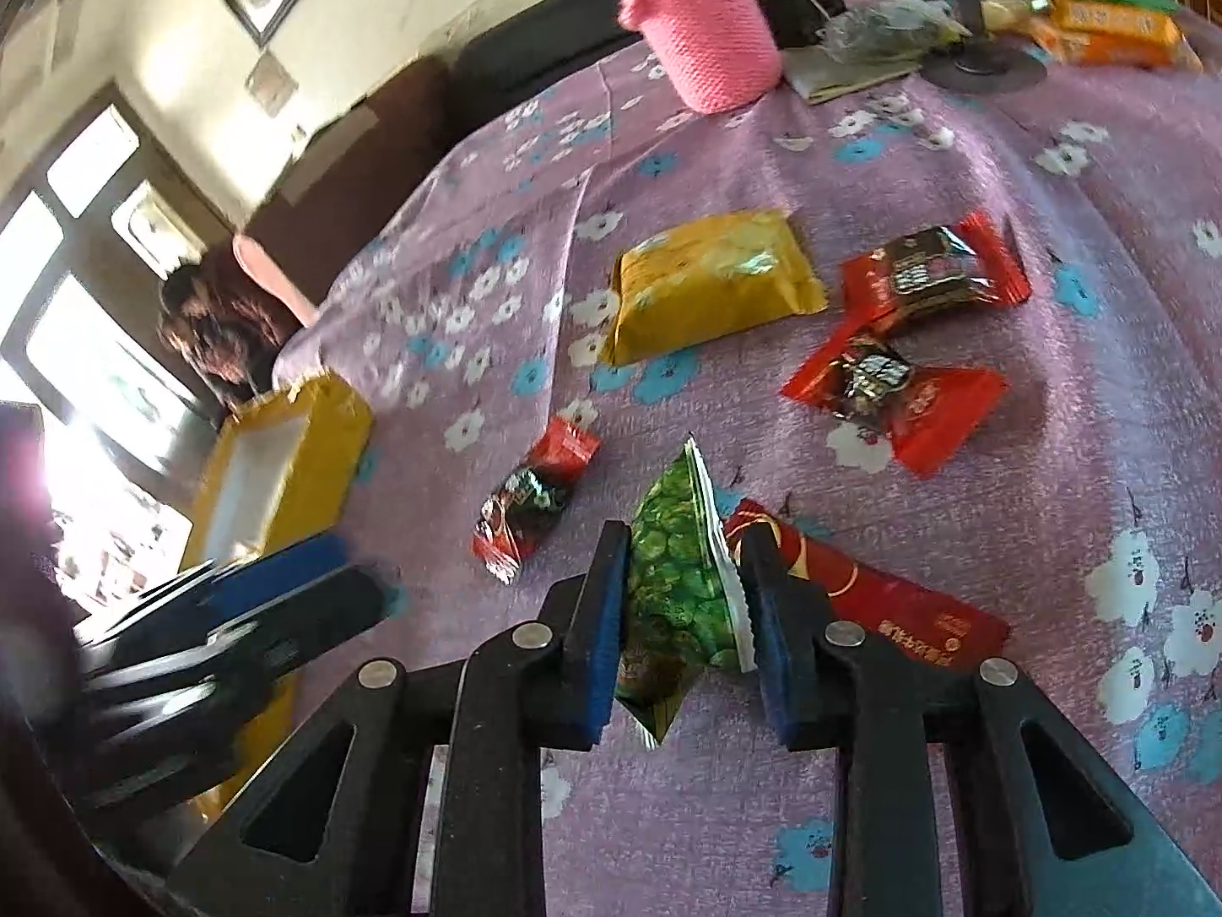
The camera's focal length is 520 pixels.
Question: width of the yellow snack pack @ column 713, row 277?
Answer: approximately 0.069 m

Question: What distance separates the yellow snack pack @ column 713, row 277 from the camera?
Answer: approximately 0.172 m

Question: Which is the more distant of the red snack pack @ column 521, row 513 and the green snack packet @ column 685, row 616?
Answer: the red snack pack

